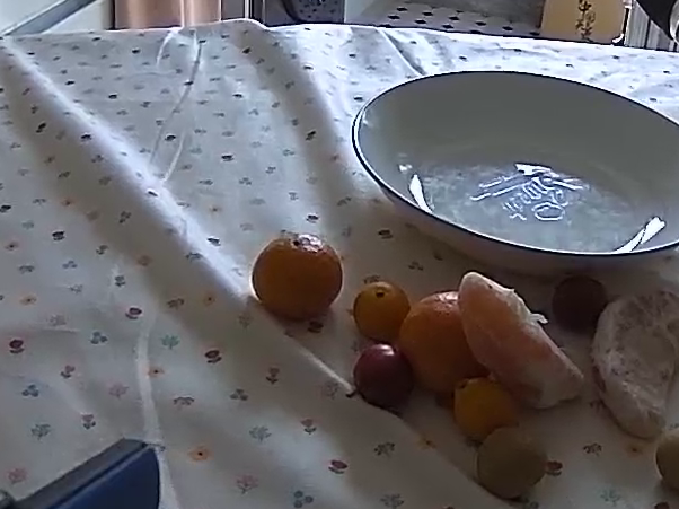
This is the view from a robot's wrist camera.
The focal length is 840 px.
<question>Please report the distance between the lens and the brownish round fruit near (294, 275). Give it in mm.</question>
<answer>about 360 mm</answer>
<question>How wide does the hand have to open to take the brownish round fruit near (294, 275) in mm?</question>
<answer>about 40 mm</answer>
